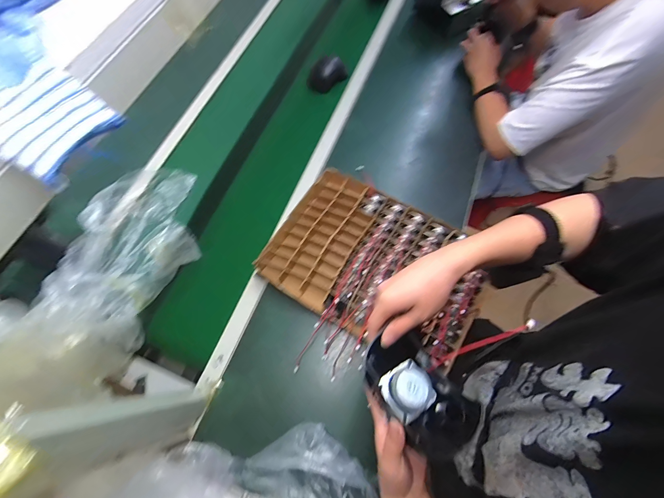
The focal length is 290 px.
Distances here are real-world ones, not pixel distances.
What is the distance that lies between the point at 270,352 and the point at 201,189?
597mm

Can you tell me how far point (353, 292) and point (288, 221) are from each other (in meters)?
0.221

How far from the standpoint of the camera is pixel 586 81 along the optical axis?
581 millimetres

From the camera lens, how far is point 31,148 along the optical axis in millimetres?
214

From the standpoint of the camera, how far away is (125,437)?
1.343ft

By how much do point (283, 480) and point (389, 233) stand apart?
21.08 inches

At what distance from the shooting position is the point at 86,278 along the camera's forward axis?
66.0cm

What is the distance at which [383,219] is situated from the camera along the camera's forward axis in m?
0.676

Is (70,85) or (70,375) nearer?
(70,85)

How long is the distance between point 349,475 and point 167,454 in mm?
332

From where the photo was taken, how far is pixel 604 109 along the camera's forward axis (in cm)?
64.6

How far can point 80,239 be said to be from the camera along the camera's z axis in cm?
71.2

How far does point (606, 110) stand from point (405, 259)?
0.574 meters

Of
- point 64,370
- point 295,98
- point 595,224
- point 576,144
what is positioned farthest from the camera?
point 295,98

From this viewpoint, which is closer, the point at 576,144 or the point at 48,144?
the point at 48,144

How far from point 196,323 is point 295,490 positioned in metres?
0.509

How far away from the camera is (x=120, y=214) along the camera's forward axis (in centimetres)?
76.4

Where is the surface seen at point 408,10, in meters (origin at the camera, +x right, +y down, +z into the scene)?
(0.259, -0.805, 0.972)

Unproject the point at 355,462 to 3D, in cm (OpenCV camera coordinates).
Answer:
(4.3, 38.6, 52.0)

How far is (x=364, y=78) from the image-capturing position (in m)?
0.910

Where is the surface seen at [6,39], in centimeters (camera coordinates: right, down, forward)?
(-26.4, -17.0, 23.4)

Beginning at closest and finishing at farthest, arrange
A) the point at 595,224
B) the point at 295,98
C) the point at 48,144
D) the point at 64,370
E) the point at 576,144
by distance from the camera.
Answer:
the point at 48,144 < the point at 595,224 < the point at 64,370 < the point at 576,144 < the point at 295,98

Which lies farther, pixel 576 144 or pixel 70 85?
pixel 576 144
